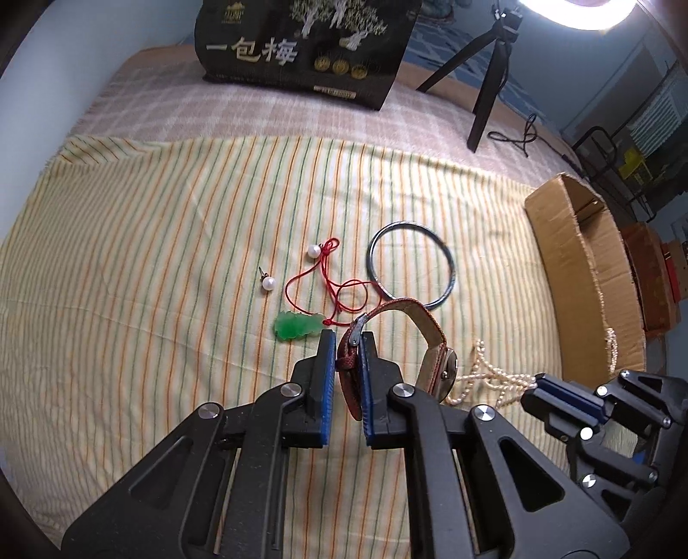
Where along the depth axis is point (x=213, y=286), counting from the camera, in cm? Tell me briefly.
I'd say 15.3 cm.
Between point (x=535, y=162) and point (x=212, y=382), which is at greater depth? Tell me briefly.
It's point (x=535, y=162).
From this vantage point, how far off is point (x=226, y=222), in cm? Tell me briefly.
The depth is 17.1 cm.
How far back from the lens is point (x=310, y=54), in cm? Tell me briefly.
I'd estimate 20.5 cm.
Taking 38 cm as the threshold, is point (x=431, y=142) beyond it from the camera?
no
